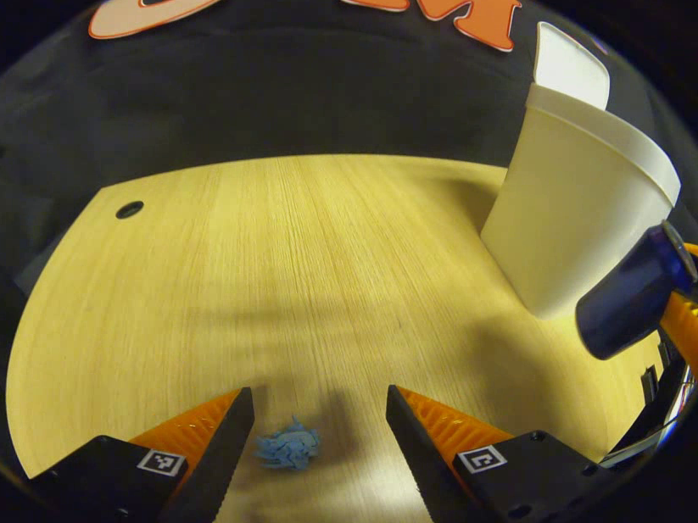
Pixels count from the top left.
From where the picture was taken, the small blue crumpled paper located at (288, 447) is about 0.116 metres away.
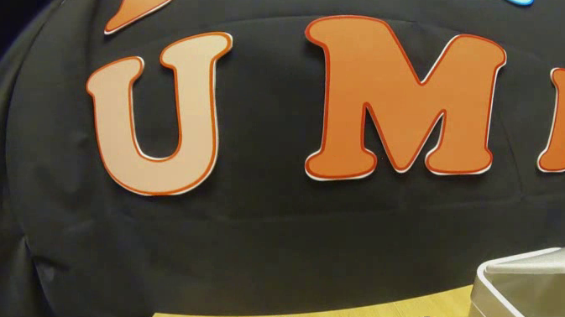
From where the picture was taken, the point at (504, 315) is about 0.152 metres away.
